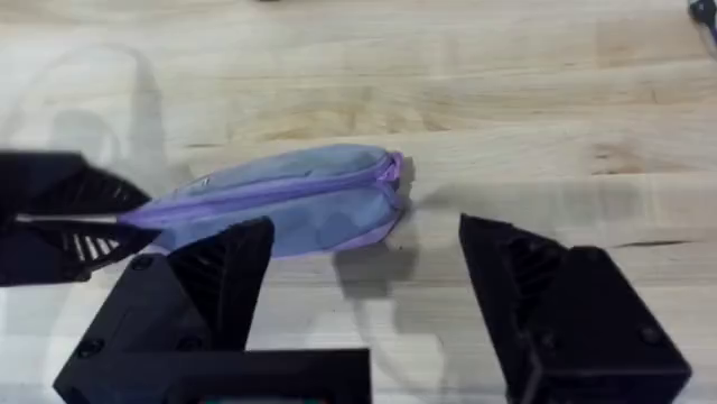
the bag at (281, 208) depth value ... 29.8cm
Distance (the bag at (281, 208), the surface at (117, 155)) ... 22.0cm
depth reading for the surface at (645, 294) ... 33.0cm
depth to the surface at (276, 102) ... 38.8cm
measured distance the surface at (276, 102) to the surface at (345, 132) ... 7.4cm
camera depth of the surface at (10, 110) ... 42.8cm
